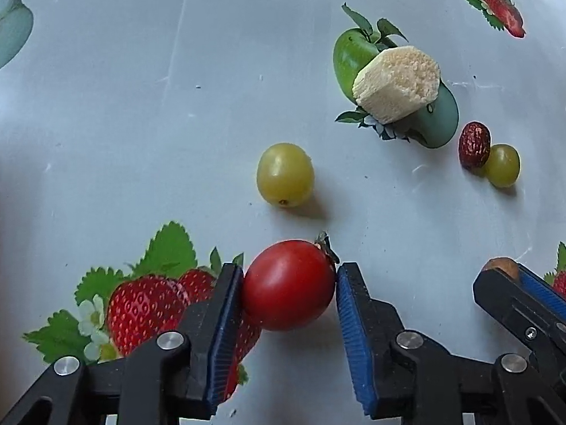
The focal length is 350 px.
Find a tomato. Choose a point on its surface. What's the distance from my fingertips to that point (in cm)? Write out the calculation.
Where the fingertips would meet: at (287, 275), depth ≈ 13.1 cm
Tomato: at (288, 284), depth ≈ 10.8 cm
Ahead = object depth - fingertip depth = 10.8 - 13.1 = -2.3 cm
Right of the fingertips ≈ 0.0 cm
Down from the fingertips ≈ -0.3 cm
Total distance = sqrt(ahead^2 + right^2 + down^2) = sqrt((-2.3)^2 + 0.0^2 + (-0.3)^2) = 2.3 cm
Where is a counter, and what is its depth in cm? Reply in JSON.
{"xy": [167, 47], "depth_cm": 15.3}
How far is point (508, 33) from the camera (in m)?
0.258
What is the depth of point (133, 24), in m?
0.149
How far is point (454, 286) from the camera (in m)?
0.163
